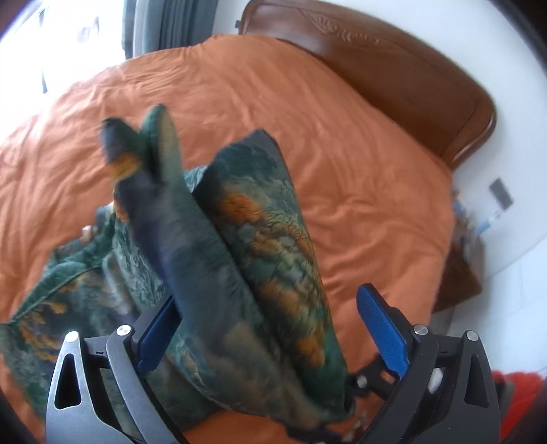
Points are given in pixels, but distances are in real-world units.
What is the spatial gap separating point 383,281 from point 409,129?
89.9 cm

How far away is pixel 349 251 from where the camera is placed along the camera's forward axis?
1.281 feet

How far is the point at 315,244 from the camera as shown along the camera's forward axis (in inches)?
14.96

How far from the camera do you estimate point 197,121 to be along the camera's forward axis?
496mm

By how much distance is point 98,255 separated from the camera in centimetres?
23.9

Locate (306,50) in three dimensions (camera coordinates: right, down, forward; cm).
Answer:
(20.1, -108.0, 94.2)

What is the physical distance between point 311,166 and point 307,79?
55.8cm

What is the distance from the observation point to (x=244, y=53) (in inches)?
30.92

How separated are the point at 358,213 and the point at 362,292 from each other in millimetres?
395

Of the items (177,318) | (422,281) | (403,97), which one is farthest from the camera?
(403,97)

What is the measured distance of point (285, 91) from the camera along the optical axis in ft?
2.241

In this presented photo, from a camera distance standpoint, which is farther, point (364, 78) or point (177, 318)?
point (364, 78)

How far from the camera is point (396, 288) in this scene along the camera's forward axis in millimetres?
373

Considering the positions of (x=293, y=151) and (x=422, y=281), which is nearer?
(x=422, y=281)

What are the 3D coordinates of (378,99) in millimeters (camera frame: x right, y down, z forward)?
(557, -673, 864)

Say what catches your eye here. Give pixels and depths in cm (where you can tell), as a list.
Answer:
- orange bed cover (342,137): 61.5 cm
- brown headboard (393,68): 70.3 cm
- garment (260,239)

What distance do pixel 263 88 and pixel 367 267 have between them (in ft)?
2.311

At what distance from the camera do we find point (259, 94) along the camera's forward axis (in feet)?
2.149
